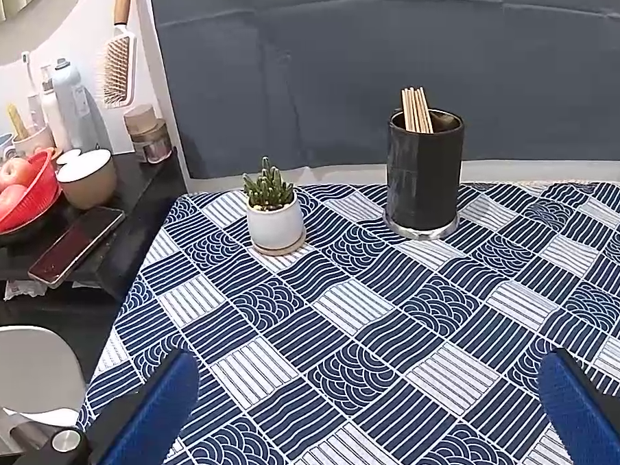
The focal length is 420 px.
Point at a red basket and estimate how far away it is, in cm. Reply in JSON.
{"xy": [22, 206], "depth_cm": 47.5}
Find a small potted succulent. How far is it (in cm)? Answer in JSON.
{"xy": [274, 213], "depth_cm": 54.7}
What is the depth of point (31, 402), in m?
0.536
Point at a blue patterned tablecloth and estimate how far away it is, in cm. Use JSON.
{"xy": [436, 371], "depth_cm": 42.9}
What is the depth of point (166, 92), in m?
0.677
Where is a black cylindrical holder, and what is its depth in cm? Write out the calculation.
Pixel: (423, 176)
Endpoints: (387, 172), (459, 176)
Apparent size = √((459 - 387)² + (176 - 172)²) = 72 px
True size ≈ 10.2 cm
Distance = focal length · true size / apparent size = 420 · 10.2 / 72 = 59.5 cm
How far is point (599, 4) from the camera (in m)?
0.594
